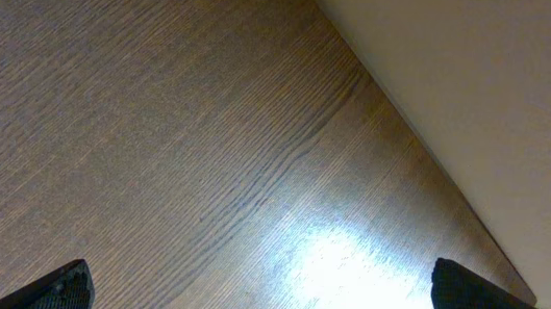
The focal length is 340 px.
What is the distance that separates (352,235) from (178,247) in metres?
0.173

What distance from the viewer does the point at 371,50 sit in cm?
33.6

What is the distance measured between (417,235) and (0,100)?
1.330 feet

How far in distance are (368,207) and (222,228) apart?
155mm

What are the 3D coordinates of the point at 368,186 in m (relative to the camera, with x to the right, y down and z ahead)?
(0.095, 0.033, 0.356)

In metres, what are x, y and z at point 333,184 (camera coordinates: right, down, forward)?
(0.057, 0.030, 0.338)

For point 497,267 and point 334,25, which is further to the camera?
point 497,267

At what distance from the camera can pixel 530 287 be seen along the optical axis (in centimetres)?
44.4

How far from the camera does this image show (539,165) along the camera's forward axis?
0.297 m

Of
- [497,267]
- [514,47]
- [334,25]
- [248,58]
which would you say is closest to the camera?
[514,47]

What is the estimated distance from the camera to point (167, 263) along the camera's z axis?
0.893ft

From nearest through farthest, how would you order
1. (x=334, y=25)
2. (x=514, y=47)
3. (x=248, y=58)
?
(x=514, y=47) < (x=248, y=58) < (x=334, y=25)

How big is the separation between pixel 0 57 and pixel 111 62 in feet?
0.244

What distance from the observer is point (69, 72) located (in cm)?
24.6

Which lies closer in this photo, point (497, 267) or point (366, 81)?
point (366, 81)

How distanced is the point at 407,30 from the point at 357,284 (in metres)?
0.246

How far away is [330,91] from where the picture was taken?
33.9 cm

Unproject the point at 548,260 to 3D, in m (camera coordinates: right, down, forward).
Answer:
(0.291, 0.114, 0.377)

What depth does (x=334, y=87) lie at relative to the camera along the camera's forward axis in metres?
0.341

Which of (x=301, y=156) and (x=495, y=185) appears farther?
(x=495, y=185)

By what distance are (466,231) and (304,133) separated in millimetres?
242

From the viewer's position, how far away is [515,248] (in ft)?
1.330

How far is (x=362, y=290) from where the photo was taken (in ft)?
1.151
